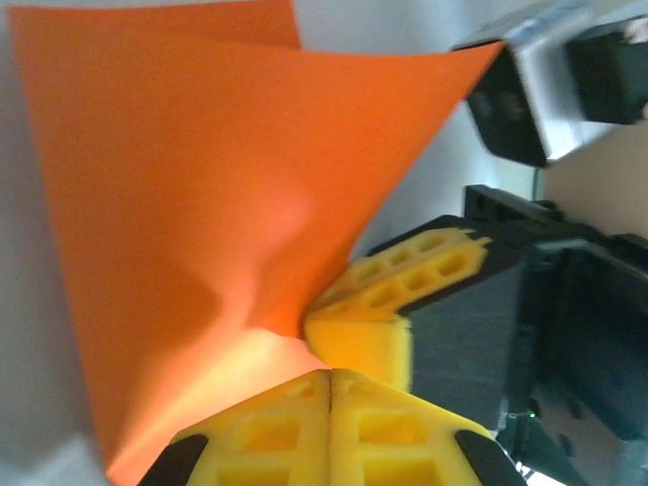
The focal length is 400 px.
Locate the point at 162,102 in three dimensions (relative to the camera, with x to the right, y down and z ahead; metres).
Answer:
(-0.036, -0.031, 0.089)

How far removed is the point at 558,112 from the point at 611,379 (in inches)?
2.95

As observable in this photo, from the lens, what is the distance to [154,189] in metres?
0.091

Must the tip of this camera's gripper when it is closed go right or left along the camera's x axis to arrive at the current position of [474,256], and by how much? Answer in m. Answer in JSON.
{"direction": "right", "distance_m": 0.044}

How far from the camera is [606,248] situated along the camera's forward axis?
4.46 inches

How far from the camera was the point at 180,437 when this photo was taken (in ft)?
0.212

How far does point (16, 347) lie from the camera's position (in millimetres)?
76

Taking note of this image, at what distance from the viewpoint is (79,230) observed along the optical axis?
0.265 feet

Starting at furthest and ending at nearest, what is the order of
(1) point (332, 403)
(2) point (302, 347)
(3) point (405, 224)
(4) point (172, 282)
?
(3) point (405, 224) → (2) point (302, 347) → (4) point (172, 282) → (1) point (332, 403)

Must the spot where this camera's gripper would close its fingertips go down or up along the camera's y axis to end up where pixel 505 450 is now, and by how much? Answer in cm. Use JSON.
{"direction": "down", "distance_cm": 16.6}

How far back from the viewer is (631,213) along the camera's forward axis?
0.376ft

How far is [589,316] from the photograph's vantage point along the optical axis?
0.114 metres

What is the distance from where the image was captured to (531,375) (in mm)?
129

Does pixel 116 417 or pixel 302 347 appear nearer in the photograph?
pixel 116 417

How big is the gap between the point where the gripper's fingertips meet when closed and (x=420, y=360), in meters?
0.034

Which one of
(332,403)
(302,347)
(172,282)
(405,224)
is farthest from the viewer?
(405,224)

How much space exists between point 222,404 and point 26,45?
0.097 metres

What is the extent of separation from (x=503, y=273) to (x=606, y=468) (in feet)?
0.197

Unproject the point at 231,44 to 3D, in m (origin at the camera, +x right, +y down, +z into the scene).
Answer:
(-0.023, -0.049, 0.098)

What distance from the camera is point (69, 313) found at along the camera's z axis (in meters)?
0.082

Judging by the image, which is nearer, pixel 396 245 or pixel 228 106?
pixel 228 106

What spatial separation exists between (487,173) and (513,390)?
0.536 feet

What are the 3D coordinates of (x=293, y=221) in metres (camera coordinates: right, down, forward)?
(-0.010, -0.006, 0.121)

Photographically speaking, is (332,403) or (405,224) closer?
(332,403)

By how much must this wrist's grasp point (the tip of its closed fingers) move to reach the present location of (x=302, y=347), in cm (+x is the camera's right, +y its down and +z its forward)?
(-0.9, 0.2, 4.6)

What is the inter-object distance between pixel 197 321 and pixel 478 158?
20.0cm
